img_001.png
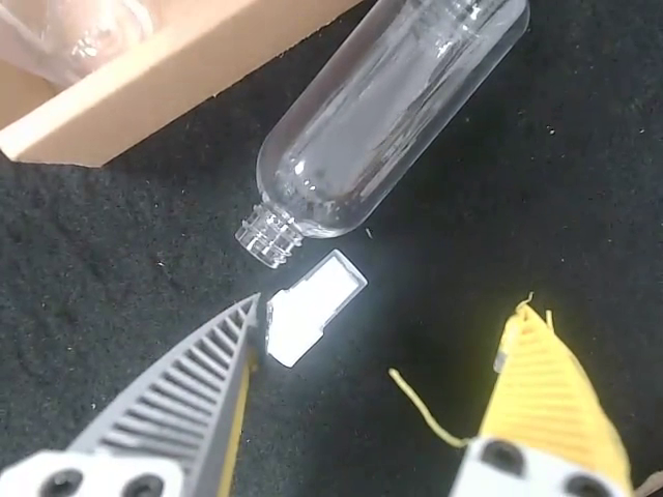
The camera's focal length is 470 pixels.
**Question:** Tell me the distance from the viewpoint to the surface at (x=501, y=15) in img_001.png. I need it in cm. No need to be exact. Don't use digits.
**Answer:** fifteen centimetres

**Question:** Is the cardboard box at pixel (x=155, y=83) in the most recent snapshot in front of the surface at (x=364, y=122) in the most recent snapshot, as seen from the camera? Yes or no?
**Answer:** yes

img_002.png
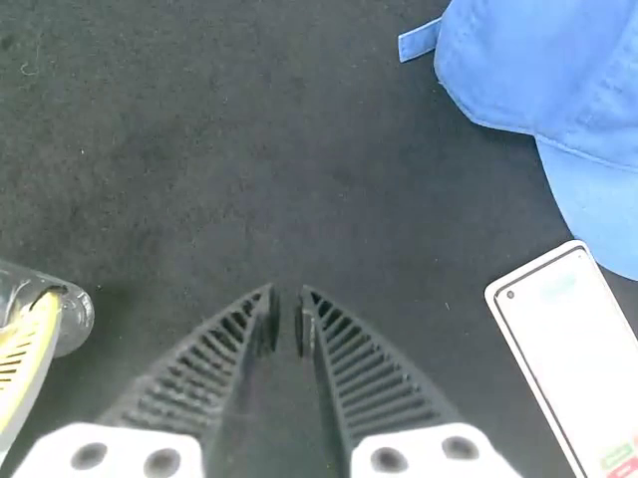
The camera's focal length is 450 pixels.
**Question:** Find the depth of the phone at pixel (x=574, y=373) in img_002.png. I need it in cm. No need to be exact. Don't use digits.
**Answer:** twenty-seven centimetres

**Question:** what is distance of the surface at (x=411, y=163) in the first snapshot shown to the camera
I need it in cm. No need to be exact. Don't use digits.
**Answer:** seventeen centimetres

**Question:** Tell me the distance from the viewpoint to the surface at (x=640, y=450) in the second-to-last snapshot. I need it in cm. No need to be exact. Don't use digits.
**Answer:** eighteen centimetres

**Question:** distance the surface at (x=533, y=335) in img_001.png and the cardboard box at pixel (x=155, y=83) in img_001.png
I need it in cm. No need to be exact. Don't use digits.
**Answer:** twelve centimetres

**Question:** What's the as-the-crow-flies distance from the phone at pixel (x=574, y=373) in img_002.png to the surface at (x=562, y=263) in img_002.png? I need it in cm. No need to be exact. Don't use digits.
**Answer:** six centimetres

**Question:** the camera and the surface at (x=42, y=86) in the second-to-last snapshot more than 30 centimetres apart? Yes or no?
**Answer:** no

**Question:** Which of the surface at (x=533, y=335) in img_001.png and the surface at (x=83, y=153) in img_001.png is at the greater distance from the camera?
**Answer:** the surface at (x=83, y=153) in img_001.png

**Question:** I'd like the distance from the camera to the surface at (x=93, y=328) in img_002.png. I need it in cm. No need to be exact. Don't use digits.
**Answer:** twenty-five centimetres

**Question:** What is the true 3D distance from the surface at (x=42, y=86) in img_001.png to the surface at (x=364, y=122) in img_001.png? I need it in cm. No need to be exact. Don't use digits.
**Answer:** eleven centimetres

